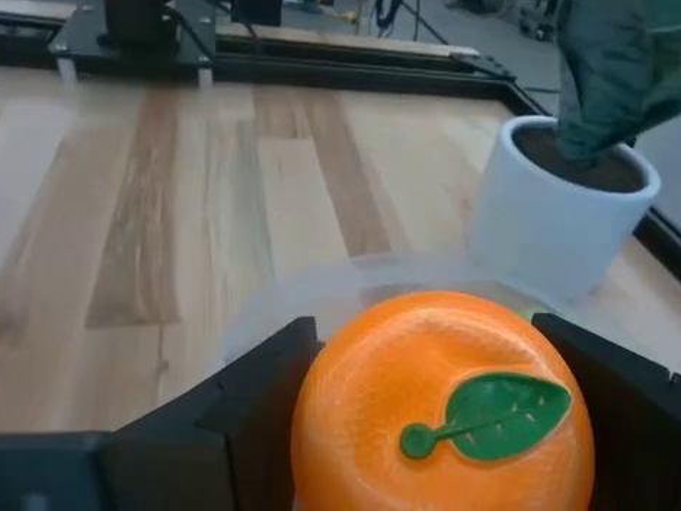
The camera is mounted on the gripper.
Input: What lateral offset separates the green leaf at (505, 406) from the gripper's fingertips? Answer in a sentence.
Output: The arm's lateral step to align the jaws with the green leaf at (505, 406) is 0.9 centimetres right.
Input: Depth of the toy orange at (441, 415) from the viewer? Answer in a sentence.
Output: The photo places the toy orange at (441, 415) at a depth of 7.4 centimetres.
